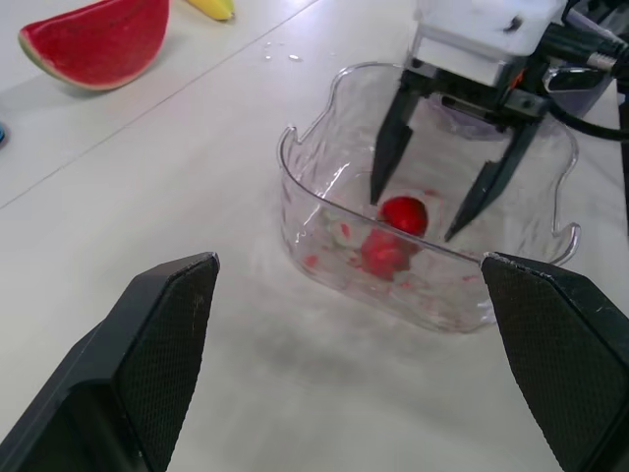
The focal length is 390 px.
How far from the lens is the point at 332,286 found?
0.232 meters

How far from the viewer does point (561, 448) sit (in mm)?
68

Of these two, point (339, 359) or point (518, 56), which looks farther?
point (339, 359)

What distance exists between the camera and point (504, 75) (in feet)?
0.489

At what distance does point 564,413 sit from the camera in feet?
0.223

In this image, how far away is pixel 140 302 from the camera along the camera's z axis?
6.8 cm

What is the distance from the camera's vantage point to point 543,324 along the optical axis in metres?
0.074

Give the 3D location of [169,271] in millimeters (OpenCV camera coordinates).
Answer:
(-30, 7, 78)

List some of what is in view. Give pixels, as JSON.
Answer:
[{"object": "bowl", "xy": [294, 202]}]

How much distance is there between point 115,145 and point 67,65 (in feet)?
0.254

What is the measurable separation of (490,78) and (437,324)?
0.135 metres

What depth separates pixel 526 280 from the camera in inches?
3.20

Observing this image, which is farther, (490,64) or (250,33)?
(250,33)

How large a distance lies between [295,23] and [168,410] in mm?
492

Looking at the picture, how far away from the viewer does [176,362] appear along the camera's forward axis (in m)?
0.071

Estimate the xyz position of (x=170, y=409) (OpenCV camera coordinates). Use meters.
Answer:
(-0.026, 0.031, 0.069)

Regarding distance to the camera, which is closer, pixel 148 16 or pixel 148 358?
pixel 148 358

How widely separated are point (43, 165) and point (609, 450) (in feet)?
1.102
